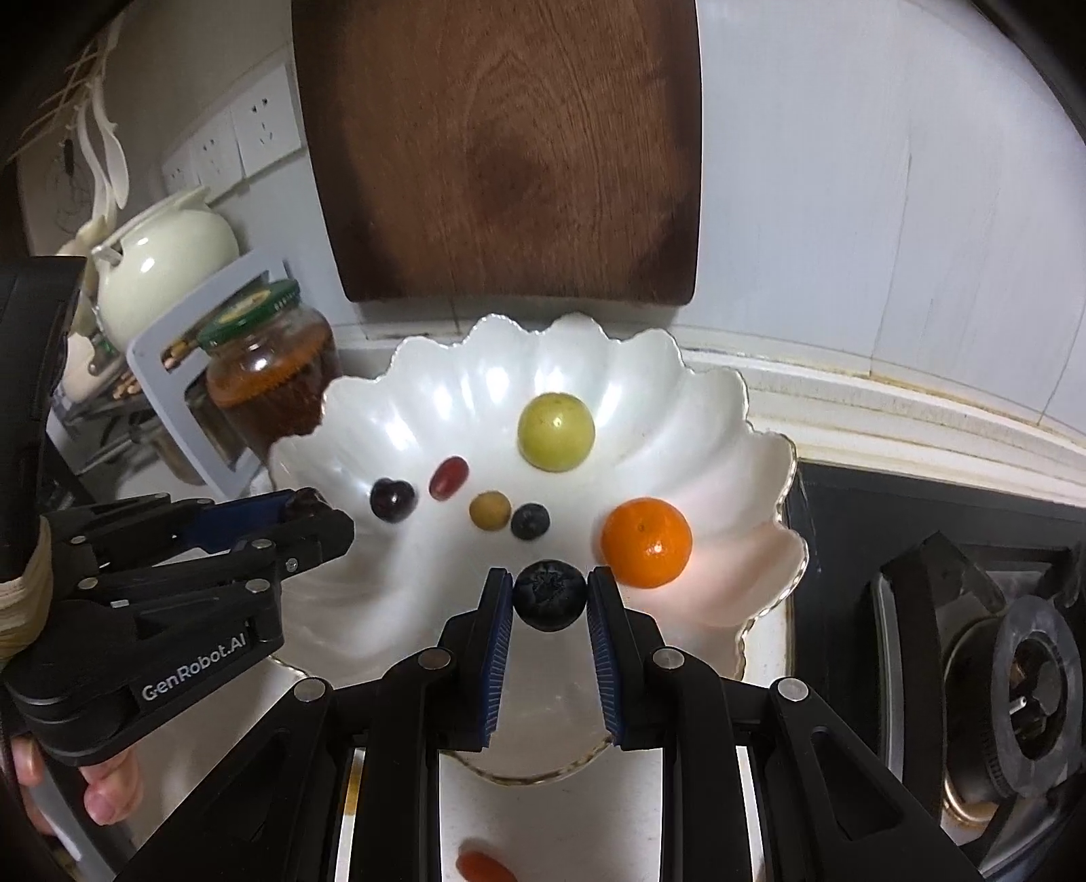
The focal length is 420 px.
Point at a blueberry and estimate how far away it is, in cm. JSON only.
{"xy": [548, 589], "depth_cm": 11.4}
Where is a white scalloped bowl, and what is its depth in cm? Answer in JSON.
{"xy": [677, 436], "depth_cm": 25.3}
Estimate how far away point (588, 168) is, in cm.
19.0
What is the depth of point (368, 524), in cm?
24.3
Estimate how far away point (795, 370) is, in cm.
26.6
